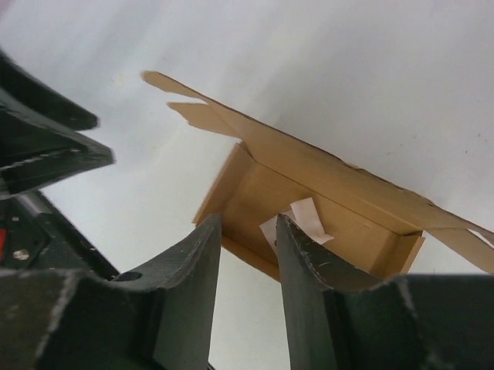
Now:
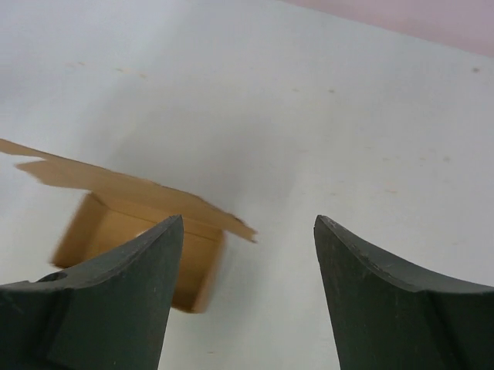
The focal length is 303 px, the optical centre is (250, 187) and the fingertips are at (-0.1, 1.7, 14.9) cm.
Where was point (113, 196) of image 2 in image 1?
[269, 152]
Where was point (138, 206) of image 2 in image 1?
[299, 169]
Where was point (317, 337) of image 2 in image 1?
out of view
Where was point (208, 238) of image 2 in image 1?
[383, 226]
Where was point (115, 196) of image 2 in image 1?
[272, 153]
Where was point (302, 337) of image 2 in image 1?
out of view
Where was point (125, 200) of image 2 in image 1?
[287, 160]
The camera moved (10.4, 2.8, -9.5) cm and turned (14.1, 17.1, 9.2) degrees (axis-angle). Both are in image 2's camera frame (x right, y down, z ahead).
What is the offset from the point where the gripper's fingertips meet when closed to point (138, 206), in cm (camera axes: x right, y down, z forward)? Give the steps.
In image 1: (299, 169)
Lens distortion: small
Corrected for the turn = (299, 169) rotated by (-14.1, -17.1, -9.2) degrees = (210, 244)
Disparity in x = 210 - 138 = 72 px
Pixels from centre = 210 - 250 = -40 px
Depth = (focal length · move right - pixels from centre · move ahead) / disparity = (303 · 10.4 - (-40) · (-9.5)) / 72 = (3151.2 - 380) / 72 = 2771.2 / 72 = 38.5 cm
Right of the camera = (x - centre x) · depth / focal length = (138 - 250) · 38.5 / 303 = -14.2 cm
Down from the camera = (y - centre y) · depth / focal length = (206 - 187) · 38.5 / 303 = 2.4 cm
Offset = (right, down, depth) - fingertips = (-14.2, 2.4, 38.5) - (-0.1, 1.7, 14.9) = (-14.1, 0.7, 23.6) cm
Would closing now pinch that exact spot? no
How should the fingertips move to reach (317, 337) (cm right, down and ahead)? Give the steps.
In image 1: out of view, so can't triangulate
Estimated depth ≈ 34.5 cm
Right of the camera ≈ 7.7 cm
Down from the camera ≈ 17.3 cm
Offset = (right, down, depth) - fingertips = (7.7, 17.3, 34.5) - (-0.1, 1.7, 14.9) = (7.8, 15.6, 19.6) cm
Would closing now pinch that exact spot? no
